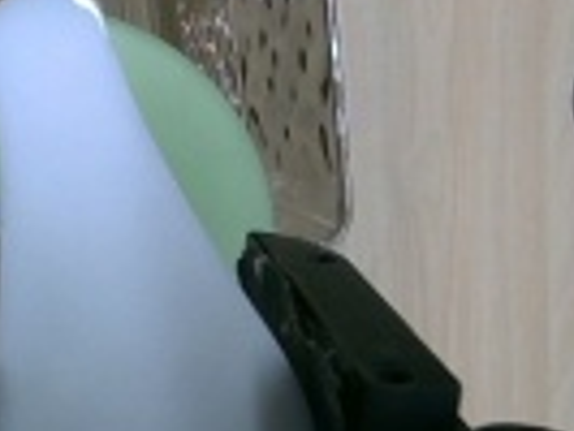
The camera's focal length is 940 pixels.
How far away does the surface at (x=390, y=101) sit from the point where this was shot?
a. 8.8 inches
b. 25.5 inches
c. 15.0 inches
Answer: c
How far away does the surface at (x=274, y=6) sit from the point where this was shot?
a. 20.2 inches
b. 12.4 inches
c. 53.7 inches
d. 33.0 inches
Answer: b
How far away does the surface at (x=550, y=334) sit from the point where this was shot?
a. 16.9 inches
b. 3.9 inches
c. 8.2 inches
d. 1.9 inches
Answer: a
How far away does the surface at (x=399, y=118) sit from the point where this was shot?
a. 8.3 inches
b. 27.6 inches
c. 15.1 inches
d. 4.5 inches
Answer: c
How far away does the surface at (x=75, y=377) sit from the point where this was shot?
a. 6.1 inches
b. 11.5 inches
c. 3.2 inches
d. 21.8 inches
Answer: c
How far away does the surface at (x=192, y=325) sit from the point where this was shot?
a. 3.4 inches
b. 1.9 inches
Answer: a
